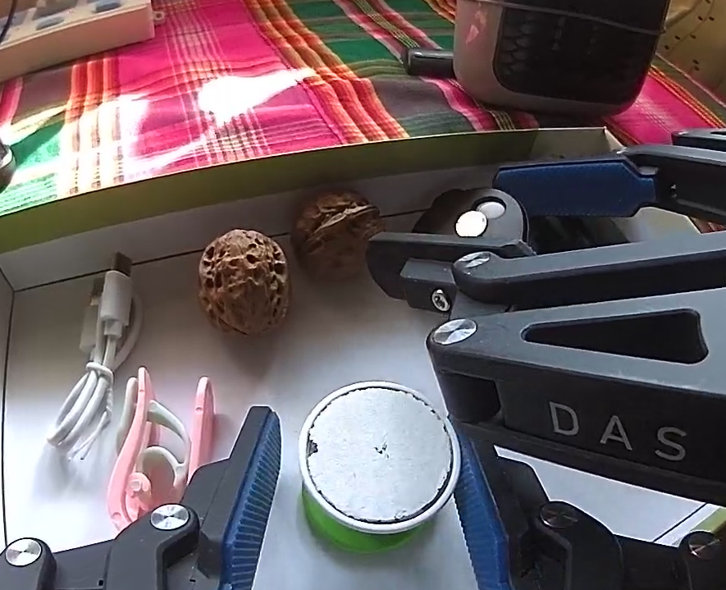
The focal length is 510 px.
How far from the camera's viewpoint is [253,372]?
14.3 cm

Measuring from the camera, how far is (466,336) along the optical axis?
0.08 meters

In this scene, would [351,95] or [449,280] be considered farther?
[351,95]

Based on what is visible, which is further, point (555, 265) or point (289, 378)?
point (289, 378)

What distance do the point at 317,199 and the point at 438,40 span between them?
0.702ft

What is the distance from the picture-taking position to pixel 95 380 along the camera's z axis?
0.13m

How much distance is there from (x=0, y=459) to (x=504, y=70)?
25.9 centimetres

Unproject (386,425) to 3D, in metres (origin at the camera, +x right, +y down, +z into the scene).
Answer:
(0.005, 0.027, 0.103)

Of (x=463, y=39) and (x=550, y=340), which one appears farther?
(x=463, y=39)

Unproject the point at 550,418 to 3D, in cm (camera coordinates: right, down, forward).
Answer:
(2.6, 1.7, 6.5)

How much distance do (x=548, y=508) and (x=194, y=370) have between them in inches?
4.09

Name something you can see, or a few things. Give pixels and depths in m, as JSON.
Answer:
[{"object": "green spool", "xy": [378, 468], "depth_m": 0.097}]

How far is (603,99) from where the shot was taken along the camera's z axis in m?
0.24

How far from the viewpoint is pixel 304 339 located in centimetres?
15.1

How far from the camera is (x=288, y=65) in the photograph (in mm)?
262

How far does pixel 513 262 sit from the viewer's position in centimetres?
9.3

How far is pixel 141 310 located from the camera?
0.15 metres

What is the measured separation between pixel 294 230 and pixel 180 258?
0.04 m
